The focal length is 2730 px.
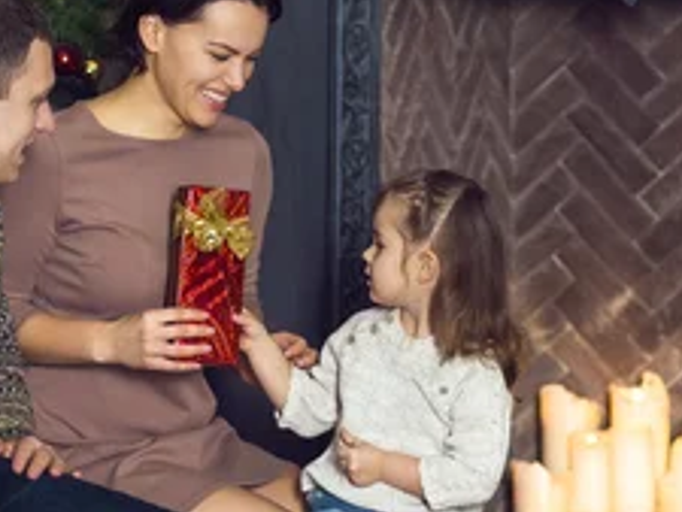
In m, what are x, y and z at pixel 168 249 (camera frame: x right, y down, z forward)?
(-0.28, -0.01, 4.47)

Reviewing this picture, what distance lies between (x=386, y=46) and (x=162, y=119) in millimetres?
986

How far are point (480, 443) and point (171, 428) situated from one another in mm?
536

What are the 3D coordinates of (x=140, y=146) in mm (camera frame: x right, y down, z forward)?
(-329, -179, 4487)

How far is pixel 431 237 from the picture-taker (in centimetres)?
437

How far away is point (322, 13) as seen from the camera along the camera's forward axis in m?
5.36

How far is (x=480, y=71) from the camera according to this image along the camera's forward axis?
5.72 meters

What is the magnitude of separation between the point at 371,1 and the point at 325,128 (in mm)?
267

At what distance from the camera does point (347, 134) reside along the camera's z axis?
17.5 feet

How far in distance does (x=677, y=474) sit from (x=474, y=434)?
1.26 meters

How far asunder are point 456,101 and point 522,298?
1.54 feet

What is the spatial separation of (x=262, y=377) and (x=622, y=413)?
1.37 meters

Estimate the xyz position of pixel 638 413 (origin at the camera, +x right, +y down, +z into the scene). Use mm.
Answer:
(609, 323, 5592)

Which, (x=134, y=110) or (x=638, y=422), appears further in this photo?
(x=638, y=422)

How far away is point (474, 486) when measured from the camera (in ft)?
14.3

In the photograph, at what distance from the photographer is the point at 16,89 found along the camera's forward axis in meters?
3.87

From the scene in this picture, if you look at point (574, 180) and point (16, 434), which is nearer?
point (16, 434)

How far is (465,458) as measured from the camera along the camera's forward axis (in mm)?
4363

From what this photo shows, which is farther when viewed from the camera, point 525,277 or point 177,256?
point 525,277

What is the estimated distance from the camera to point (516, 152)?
585 cm

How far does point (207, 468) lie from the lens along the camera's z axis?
180 inches
